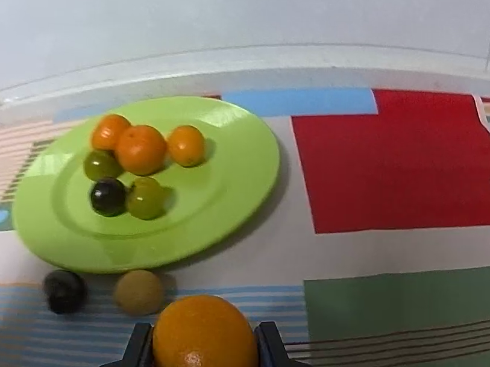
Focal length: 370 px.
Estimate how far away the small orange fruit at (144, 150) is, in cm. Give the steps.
Actual size ≈ 4.1 cm
Edge pixels: (114, 150), (166, 150)
Apparent size = 166 - 114 = 52 px
Depth = focal length · actual size / apparent size = 370 · 4.1 / 52 = 29.2 cm
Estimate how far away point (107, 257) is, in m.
0.23
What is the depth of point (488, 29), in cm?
27.1
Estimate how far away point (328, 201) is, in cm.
25.7
